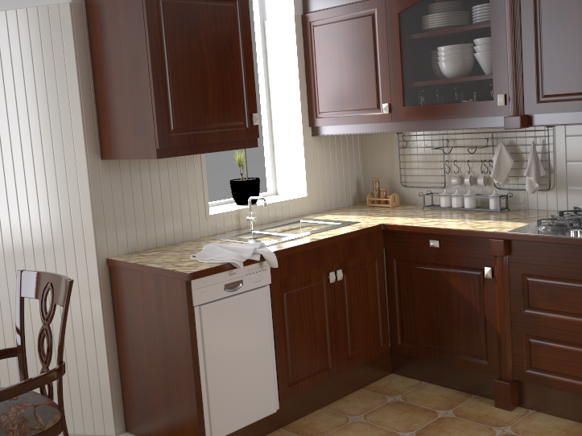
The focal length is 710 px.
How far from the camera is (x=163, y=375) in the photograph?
3.00 metres

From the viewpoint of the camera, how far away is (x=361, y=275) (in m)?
3.54

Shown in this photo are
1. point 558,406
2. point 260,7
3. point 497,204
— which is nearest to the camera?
point 558,406

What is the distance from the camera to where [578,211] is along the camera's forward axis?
131 inches

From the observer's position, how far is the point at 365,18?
3.67 metres

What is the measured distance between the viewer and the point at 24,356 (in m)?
2.36

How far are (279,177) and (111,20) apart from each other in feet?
5.17

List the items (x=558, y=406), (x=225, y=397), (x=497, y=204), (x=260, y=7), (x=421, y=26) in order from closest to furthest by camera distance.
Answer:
1. (x=225, y=397)
2. (x=558, y=406)
3. (x=421, y=26)
4. (x=497, y=204)
5. (x=260, y=7)

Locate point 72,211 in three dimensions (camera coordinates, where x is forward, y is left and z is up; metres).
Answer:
(3.14, 0.97, 0.03)

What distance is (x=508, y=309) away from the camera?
10.5 ft

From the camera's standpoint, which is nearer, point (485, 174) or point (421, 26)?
point (421, 26)

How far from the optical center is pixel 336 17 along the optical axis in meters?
3.80

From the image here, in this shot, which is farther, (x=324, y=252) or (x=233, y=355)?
(x=324, y=252)

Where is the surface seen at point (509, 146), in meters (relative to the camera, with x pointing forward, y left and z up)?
(3.71, -1.13, 0.37)

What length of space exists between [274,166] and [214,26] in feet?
4.49

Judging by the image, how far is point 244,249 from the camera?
9.91 ft

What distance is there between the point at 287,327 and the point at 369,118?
1.23 meters

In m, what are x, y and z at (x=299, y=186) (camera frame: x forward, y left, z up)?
(4.10, -0.05, 0.18)

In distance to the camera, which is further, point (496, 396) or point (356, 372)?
point (356, 372)

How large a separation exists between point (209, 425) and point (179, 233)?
97 cm

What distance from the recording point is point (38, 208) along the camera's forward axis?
3174 mm

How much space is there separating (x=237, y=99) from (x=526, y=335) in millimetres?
1636

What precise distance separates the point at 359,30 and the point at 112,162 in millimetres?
1470
